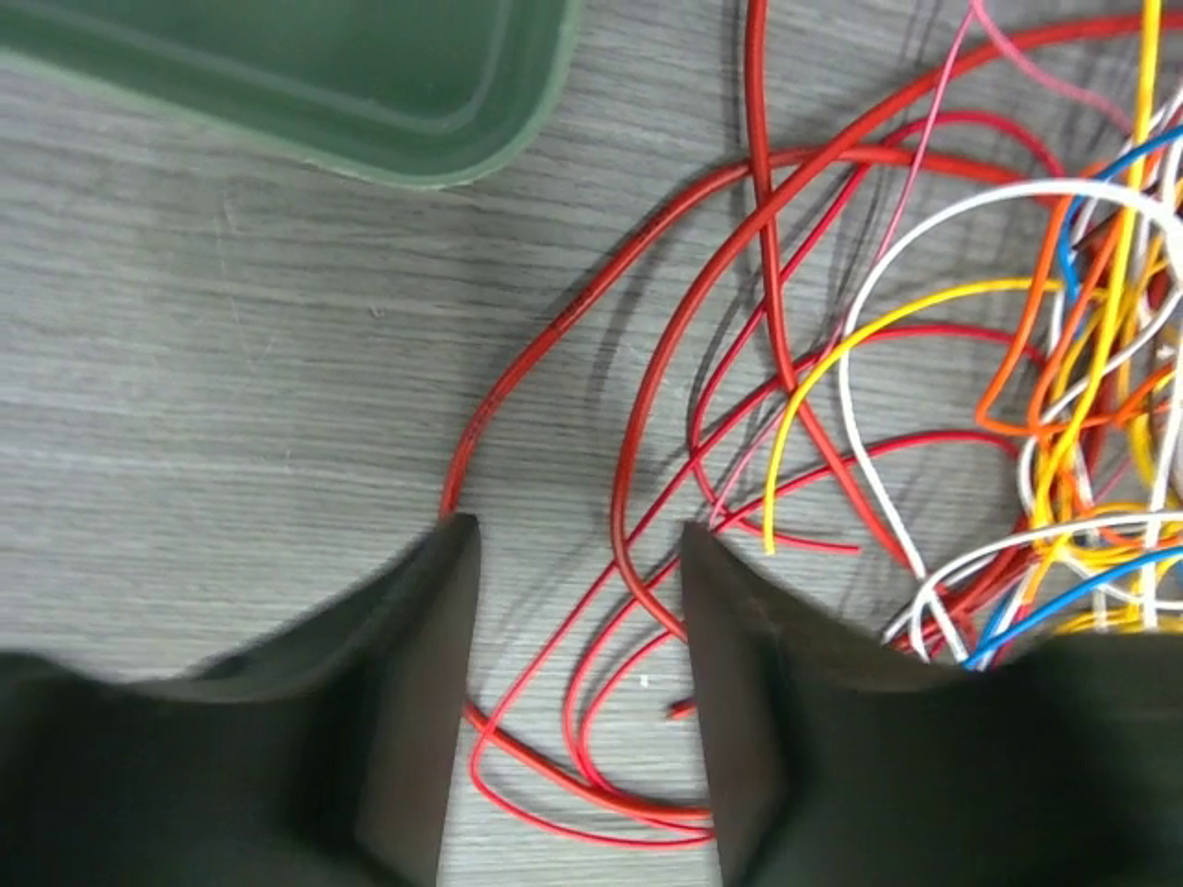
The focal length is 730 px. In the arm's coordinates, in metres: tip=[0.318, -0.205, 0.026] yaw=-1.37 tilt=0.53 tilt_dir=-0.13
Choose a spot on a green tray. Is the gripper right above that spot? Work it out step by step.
Green tray: pixel (420, 93)
Where the gripper would land: (567, 510)
Error right in the picture ≈ -0.025 m
Error up in the picture ≈ 0.083 m
Picture right, in the arm's axes = (cos(yaw), sin(yaw)) = (cos(-1.37), sin(-1.37)) = (0.199, -0.980)
Picture up, in the arm's axes = (-sin(yaw), cos(yaw)) = (0.980, 0.199)
Move = error right * picture right + error up * picture up = -0.025 * (0.199, -0.980) + 0.083 * (0.980, 0.199) = (0.076, 0.041) m
Goal = tip + move = (0.318, -0.205) + (0.076, 0.041) = (0.394, -0.164) m
Distance to move = sqrt(0.076^2 + 0.041^2) = 0.086 m
Lined up (within 0.02 m)? 0.086 >= 0.02, so no
